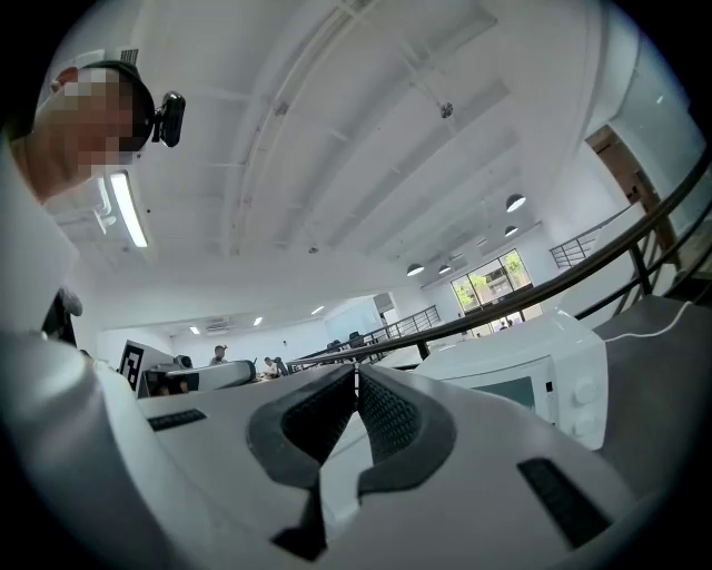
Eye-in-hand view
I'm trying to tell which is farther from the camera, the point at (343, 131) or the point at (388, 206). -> The point at (388, 206).
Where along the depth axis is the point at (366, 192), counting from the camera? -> 11.4 feet.
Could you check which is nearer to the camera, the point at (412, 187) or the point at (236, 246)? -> The point at (236, 246).
